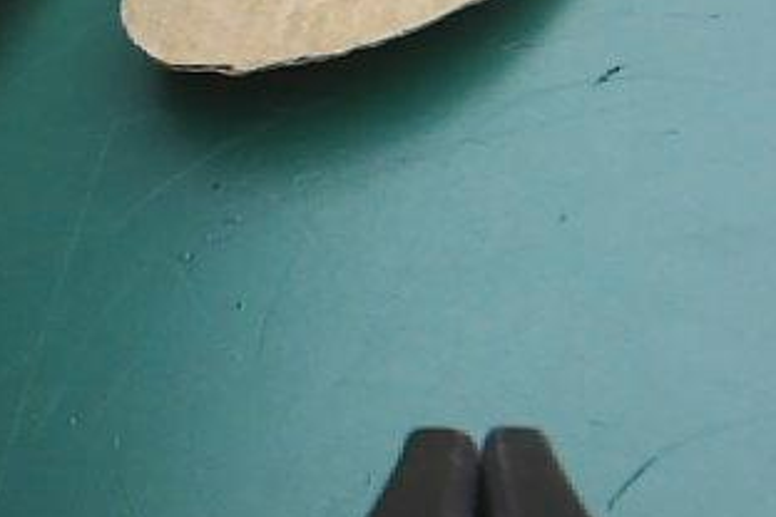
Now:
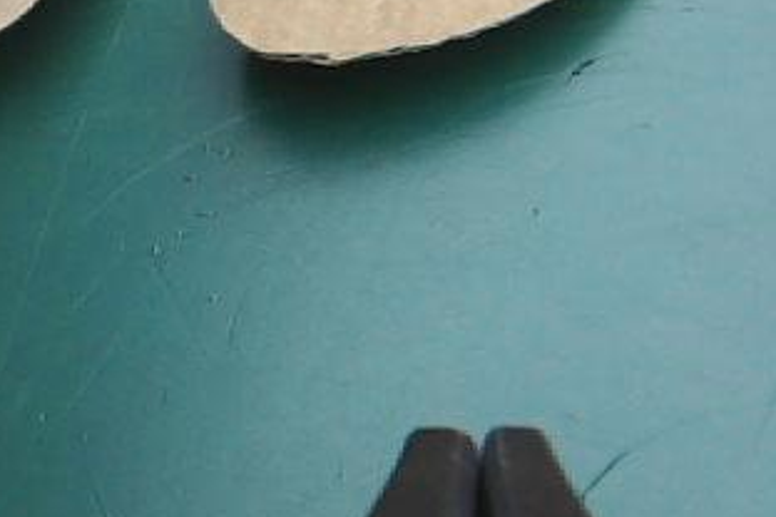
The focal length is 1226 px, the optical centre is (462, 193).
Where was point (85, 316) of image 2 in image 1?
[116, 321]
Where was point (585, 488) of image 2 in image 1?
[613, 494]
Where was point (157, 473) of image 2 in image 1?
[187, 477]
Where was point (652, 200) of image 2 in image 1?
[679, 206]
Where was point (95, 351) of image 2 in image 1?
[126, 356]
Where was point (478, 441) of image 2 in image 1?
on the gripper
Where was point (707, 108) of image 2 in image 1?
[734, 114]
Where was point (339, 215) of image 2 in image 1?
[366, 220]
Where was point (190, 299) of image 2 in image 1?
[219, 304]
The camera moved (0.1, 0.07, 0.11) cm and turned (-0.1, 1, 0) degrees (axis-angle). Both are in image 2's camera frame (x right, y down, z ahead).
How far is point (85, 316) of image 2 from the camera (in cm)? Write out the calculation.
Match in image 1: (116, 321)
Lens distortion: small
Corrected for the turn = (116, 321) rotated by (0.1, -1, 0) degrees = (93, 319)
Shift in x = 93 - 85 = 8 px, too small to triangulate
Depth by eye ~ 22.1 cm
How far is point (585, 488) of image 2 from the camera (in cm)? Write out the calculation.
Match in image 1: (613, 494)
Lens distortion: small
Corrected for the turn = (613, 494) rotated by (0.1, -1, 0) degrees = (591, 491)
Shift in x = 591 - 585 = 6 px, too small to triangulate
Depth by eye ~ 20.3 cm
